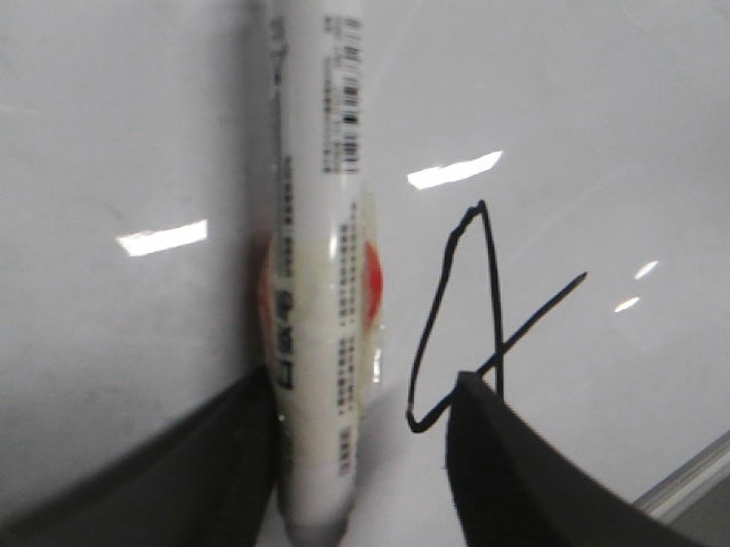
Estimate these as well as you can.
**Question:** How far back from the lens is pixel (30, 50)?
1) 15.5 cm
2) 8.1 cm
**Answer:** 2) 8.1 cm

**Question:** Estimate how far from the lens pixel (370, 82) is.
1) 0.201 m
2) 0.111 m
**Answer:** 2) 0.111 m

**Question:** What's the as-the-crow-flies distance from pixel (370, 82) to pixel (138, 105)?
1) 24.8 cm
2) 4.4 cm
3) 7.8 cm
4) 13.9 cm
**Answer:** 2) 4.4 cm

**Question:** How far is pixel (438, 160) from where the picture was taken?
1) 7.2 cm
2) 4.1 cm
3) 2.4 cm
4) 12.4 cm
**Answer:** 4) 12.4 cm

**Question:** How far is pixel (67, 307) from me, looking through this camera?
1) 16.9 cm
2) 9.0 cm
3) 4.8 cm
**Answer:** 2) 9.0 cm

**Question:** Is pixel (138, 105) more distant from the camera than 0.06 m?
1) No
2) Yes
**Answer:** 2) Yes

